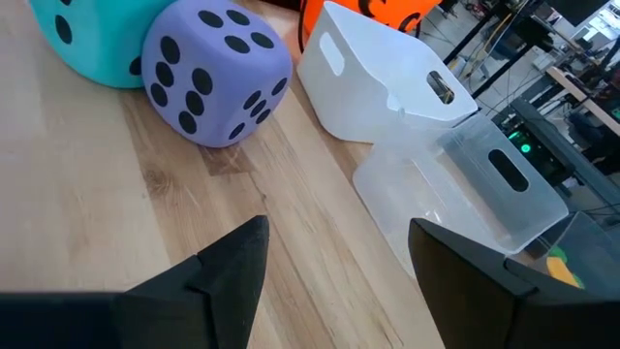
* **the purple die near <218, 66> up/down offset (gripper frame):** up by 2.0 in
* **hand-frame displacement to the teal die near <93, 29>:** left by 5.7 in, then up by 2.8 in, then forward by 4.6 in
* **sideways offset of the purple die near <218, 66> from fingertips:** left by 2.6 in
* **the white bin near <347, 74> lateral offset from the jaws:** right by 0.9 in
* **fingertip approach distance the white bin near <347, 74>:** 8.5 in
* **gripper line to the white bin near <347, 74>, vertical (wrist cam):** up by 1.6 in
